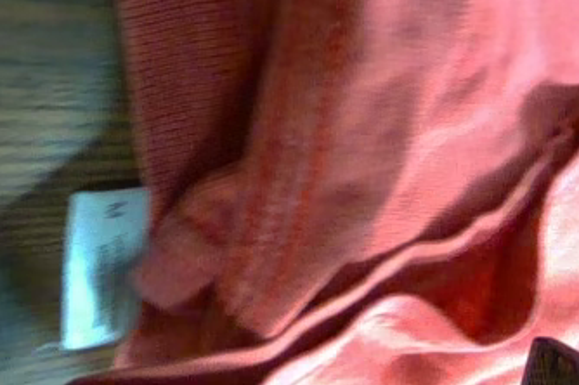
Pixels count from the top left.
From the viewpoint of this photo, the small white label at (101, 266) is 10.2 centimeters away.
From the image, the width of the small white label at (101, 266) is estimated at 1.2 centimeters.
